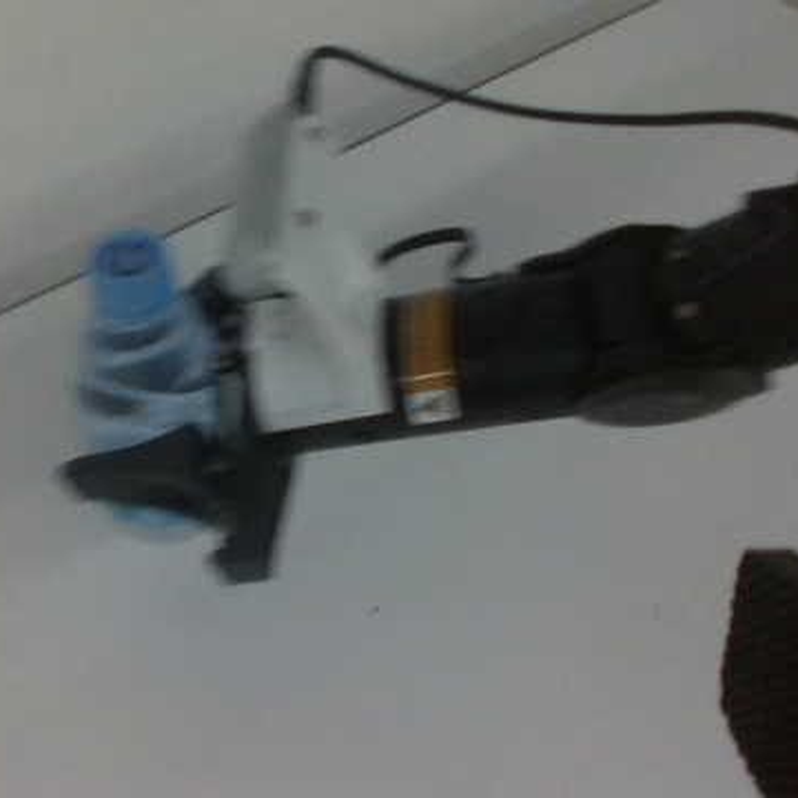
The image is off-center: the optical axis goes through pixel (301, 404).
in camera coordinates (x right, y down, z forward), what is the position of the bottle? use millimeters.
-60, -25, 399

